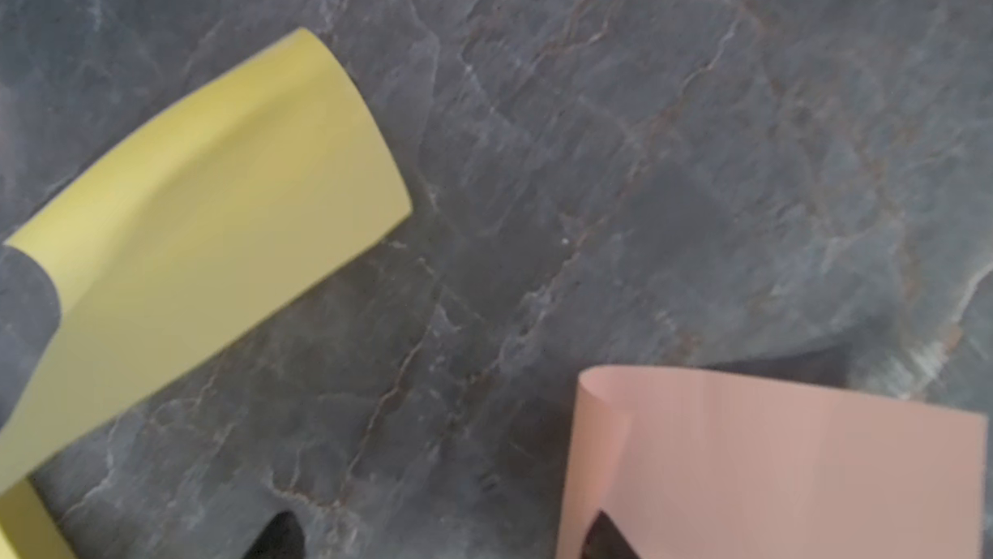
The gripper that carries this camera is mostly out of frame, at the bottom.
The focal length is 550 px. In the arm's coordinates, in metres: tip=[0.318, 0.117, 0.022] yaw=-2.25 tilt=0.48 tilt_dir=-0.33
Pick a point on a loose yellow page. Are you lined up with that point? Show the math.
Loose yellow page: at (200, 235)
Spot straight below the gripper: (447, 517)
Error right in the picture ≈ -0.051 m
Error up in the picture ≈ 0.050 m
Picture right, in the arm's axes = (cos(yaw), sin(yaw)) = (cos(-2.25), sin(-2.25)) = (-0.628, -0.778)
Picture up, in the arm's axes = (-sin(yaw), cos(yaw)) = (0.778, -0.628)
Move = error right * picture right + error up * picture up = -0.051 * (-0.628, -0.778) + 0.050 * (0.778, -0.628) = (0.071, 0.008) m
New position = tip + move = (0.318, 0.117) + (0.071, 0.008) = (0.389, 0.125) m
Distance to move = sqrt(0.071^2 + 0.008^2) = 0.071 m
Lined up (within 0.02 m)? 0.071 >= 0.02, so no
